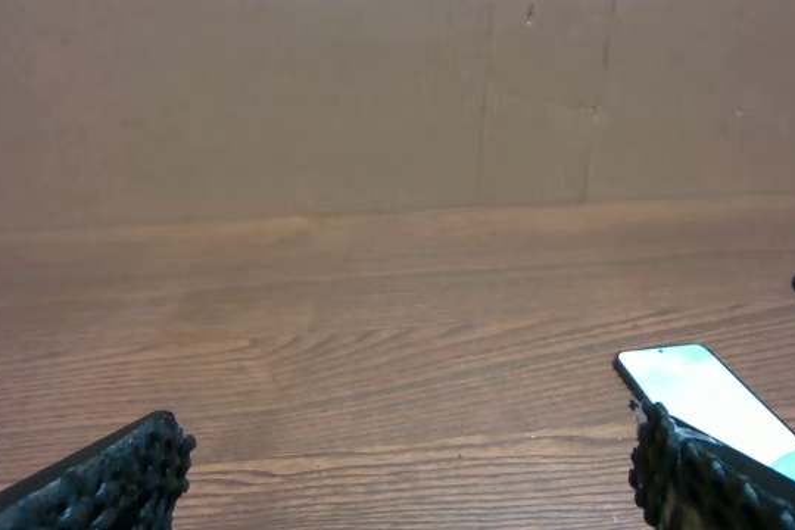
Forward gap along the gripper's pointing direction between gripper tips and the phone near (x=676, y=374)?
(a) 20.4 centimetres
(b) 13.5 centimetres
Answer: a
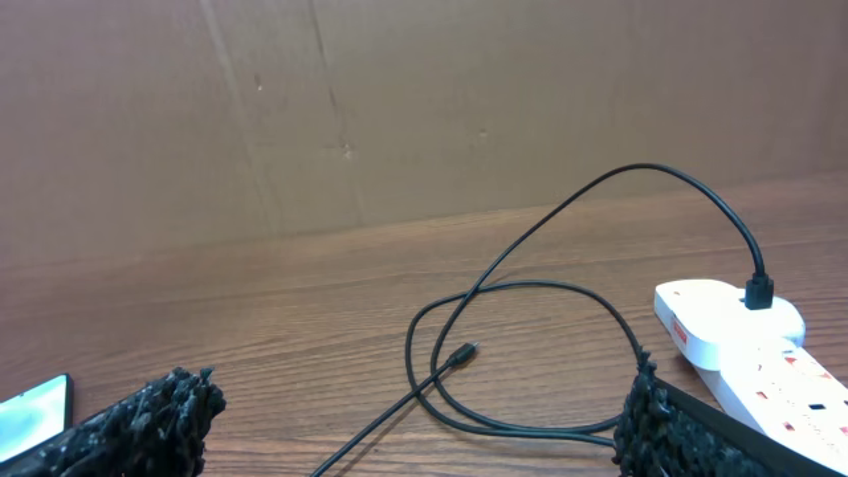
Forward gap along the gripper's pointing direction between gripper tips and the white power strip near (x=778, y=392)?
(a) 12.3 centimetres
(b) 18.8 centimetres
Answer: a
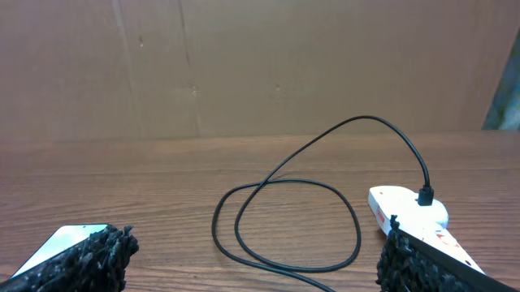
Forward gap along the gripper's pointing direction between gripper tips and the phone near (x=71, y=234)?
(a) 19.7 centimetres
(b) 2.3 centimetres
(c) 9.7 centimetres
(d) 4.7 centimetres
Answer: a
